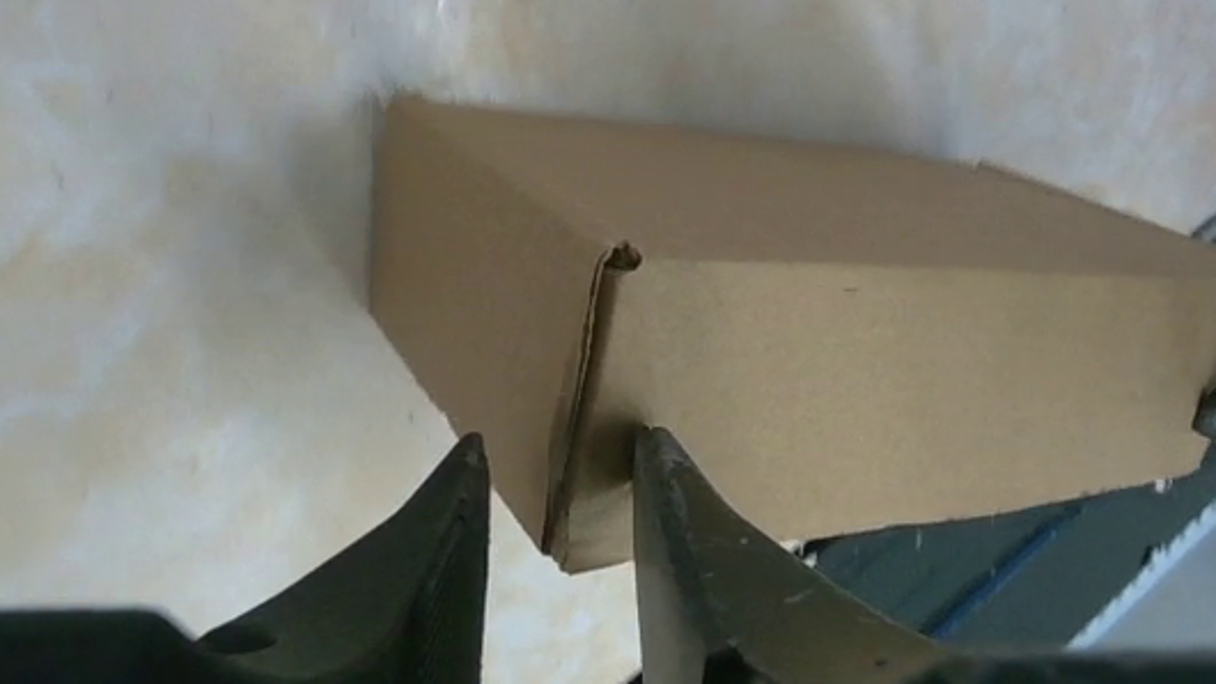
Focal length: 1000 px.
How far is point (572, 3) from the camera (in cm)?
23.0
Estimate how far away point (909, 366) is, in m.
0.169
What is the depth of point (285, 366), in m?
0.217
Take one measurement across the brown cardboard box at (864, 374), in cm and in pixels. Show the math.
Physical size ≈ 17.9 cm
Endpoints: (381, 322), (1193, 410)
Size in pixels = sqrt((1193 - 381)^2 + (410 - 322)^2) = 817 px
